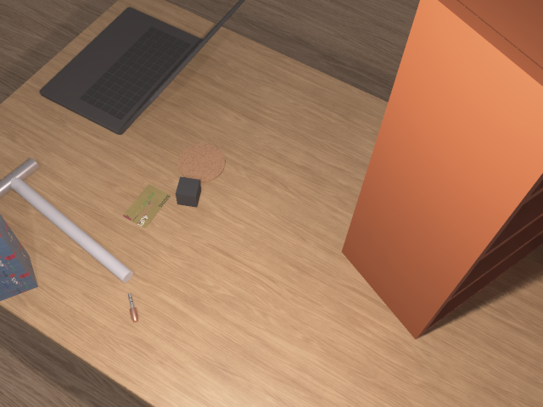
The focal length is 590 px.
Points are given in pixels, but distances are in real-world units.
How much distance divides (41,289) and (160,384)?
281 millimetres

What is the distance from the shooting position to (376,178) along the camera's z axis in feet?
2.866

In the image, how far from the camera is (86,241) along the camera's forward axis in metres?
1.077

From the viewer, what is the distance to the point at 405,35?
275.4cm

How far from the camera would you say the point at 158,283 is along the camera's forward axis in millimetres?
1066

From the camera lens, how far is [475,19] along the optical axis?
1.917 feet

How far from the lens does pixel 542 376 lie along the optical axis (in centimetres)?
100.6

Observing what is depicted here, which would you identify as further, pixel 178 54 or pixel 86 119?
pixel 178 54

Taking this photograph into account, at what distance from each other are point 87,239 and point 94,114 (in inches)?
12.21

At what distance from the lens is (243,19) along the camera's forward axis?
276.4cm

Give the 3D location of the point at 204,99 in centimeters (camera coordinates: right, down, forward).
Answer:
(-14.7, -22.9, 129.9)

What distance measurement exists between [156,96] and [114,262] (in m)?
0.310

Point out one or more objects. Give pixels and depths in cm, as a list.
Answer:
- hammer (60, 219): 109.9 cm
- block (188, 192): 112.5 cm
- laptop (125, 69): 131.9 cm
- card (147, 206): 114.9 cm

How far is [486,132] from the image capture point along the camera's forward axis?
631 mm

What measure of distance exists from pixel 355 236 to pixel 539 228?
0.301m

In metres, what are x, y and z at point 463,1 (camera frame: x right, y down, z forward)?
(0.195, -0.206, 0.599)

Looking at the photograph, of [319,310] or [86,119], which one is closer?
[319,310]

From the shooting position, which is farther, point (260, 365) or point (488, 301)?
point (488, 301)
